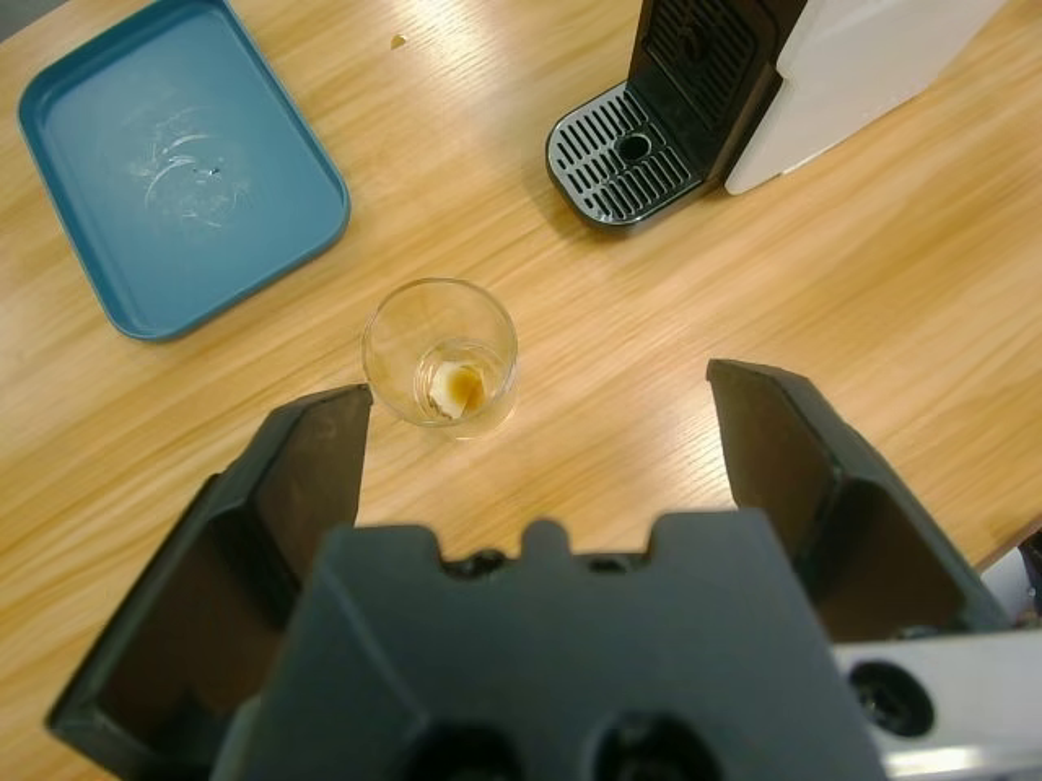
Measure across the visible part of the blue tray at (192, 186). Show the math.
Physical size ≈ 17.1 cm
Opposite edges: (66, 228), (287, 97)
Size in pixels = √((287 − 66)² + (228 − 97)²) = 257 px
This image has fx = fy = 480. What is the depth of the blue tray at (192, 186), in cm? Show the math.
Depth = focal length × physical size ÷ size in pixels = 480 × 17.1 ÷ 257 = 31.9 cm
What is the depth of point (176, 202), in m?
0.318
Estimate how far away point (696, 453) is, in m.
0.293
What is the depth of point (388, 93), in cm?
32.9
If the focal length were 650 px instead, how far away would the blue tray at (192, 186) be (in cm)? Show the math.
Depth = focal length × physical size ÷ size in pixels = 650 × 17.1 ÷ 257 = 43.2 cm
